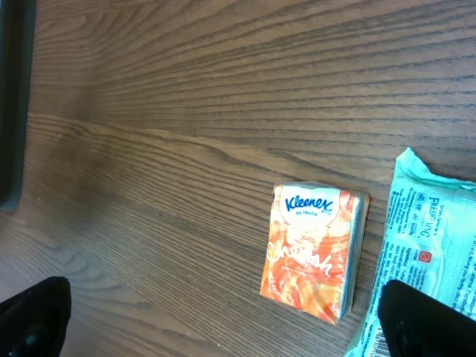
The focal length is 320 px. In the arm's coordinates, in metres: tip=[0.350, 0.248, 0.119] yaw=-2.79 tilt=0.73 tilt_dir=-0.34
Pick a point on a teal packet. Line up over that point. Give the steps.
Teal packet: pixel (464, 249)
Where the gripper would land: (331, 242)
Gap right in the picture ≈ 0.060 m
Gap up in the picture ≈ 0.003 m
Picture right, in the arm's axes = (cos(yaw), sin(yaw)) = (cos(-2.79), sin(-2.79)) = (-0.939, -0.344)
Picture up, in the arm's axes = (-sin(yaw), cos(yaw)) = (0.344, -0.939)
Move = gap right × picture right + gap up × picture up = 0.060 × (-0.939, -0.344) + 0.003 × (0.344, -0.939) = (-0.055, -0.023) m
Goal = tip + move = (0.350, 0.248) + (-0.055, -0.023) = (0.295, 0.225) m
Distance to move = √((-0.055)² + (-0.023)²) = 0.060 m
Lined up before the move (within 0.02 m)? 0.060 ≥ 0.02, so no
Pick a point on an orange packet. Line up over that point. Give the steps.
Orange packet: pixel (319, 211)
Where the gripper would land: (331, 242)
Gap right in the picture ≈ -0.007 m
Gap up in the picture ≈ 0.016 m
Picture right, in the arm's axes = (cos(yaw), sin(yaw)) = (cos(-2.79), sin(-2.79)) = (-0.939, -0.344)
Picture up, in the arm's axes = (-sin(yaw), cos(yaw)) = (0.344, -0.939)
Move = gap right × picture right + gap up × picture up = -0.007 × (-0.939, -0.344) + 0.016 × (0.344, -0.939) = (0.012, -0.013) m
Goal = tip + move = (0.350, 0.248) + (0.012, -0.013) = (0.362, 0.235) m
Distance to move = √(0.012² + (-0.013)²) = 0.018 m
Lined up before the move (within 0.02 m)? 0.018 < 0.02, so yes
